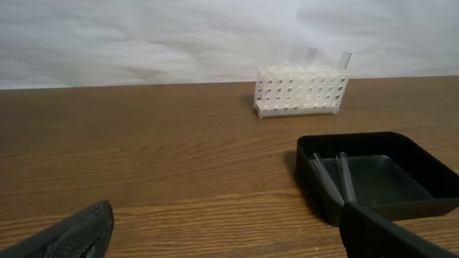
From the tips of the fingers, how far forward along the approach axis is the black plastic tray located at (405, 183), in metres?
about 0.201 metres

How much left-right adjustment before the fingers are lined up with the black plastic tray located at (405, 183), in metres?
right: 0.257 metres

